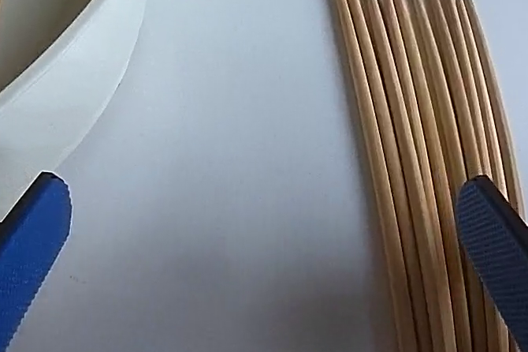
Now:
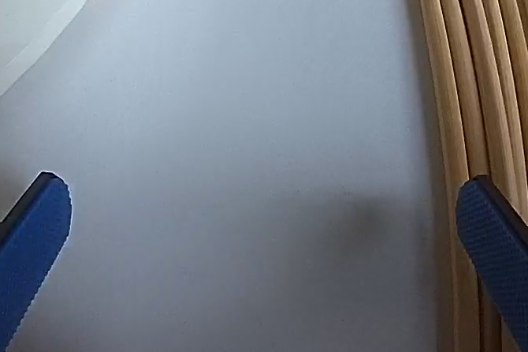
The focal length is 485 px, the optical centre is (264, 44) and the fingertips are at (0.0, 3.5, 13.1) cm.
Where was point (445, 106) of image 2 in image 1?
[377, 178]
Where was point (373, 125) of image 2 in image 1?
[319, 199]
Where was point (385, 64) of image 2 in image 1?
[329, 150]
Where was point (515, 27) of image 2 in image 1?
[429, 113]
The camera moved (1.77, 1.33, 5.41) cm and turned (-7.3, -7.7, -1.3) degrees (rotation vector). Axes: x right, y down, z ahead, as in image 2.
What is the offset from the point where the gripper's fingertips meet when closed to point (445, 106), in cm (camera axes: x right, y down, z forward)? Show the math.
Same point in image 1: (377, 178)
Lens distortion: too large to triangulate
Depth ≈ 13.9 cm
Right of the camera ≈ 5.5 cm
Down from the camera ≈ 1.9 cm
From the fingertips = (right, down, depth) - fingertips = (5.5, 1.9, 13.9) - (0.0, 3.5, 13.1) = (5.5, -1.6, 0.8) cm
Would closing now pinch that exact spot? no
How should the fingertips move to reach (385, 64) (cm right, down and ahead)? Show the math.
Same point in image 1: (329, 150)
Lens distortion: too large to triangulate
Depth ≈ 15.0 cm
Right of the camera = (x - centre x) * depth / focal length = (385 - 264) * 15.0 / 485 = 3.7 cm
Down from the camera = (y - centre y) * depth / focal length = (64 - 44) * 15.0 / 485 = 0.6 cm
From the fingertips = (right, down, depth) - fingertips = (3.7, 0.6, 15.0) - (0.0, 3.5, 13.1) = (3.7, -2.9, 1.9) cm
Would closing now pinch that exact spot? no
